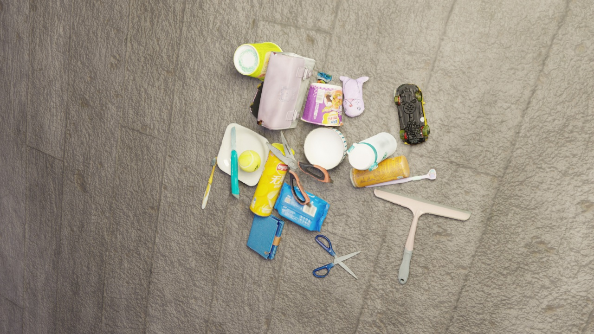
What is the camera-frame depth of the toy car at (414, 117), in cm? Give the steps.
Edge pixels: (407, 83), (416, 144)
Actual size across the view ≈ 15.3 cm
Size in the image = √((416 − 407)² + (144 − 83)²) = 62 px
Focal length ≈ 430 px
Depth = focal length × actual size ÷ size in the image = 430 × 15.3 ÷ 62 = 106.1 cm
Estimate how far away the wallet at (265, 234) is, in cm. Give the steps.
Edge pixels: (272, 215), (261, 255)
Actual size across the view ≈ 12.9 cm
Size in the image = √((272 − 261)² + (255 − 215)²) = 41 px
Depth = focal length × actual size ÷ size in the image = 430 × 12.9 ÷ 41 = 135.3 cm
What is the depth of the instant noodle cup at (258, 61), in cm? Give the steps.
Edge pixels: (234, 51), (282, 51)
Actual size across the view ≈ 13.0 cm
Size in the image = 282 − 234 = 48 px
Depth = focal length × actual size ÷ size in the image = 430 × 13.0 ÷ 48 = 116.5 cm
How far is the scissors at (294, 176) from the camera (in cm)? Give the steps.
Edge pixels: (280, 134), (332, 180)
Actual size across the view ≈ 19.0 cm
Size in the image = √((332 − 280)² + (180 − 134)²) = 69 px
Depth = focal length × actual size ÷ size in the image = 430 × 19.0 ÷ 69 = 118.4 cm
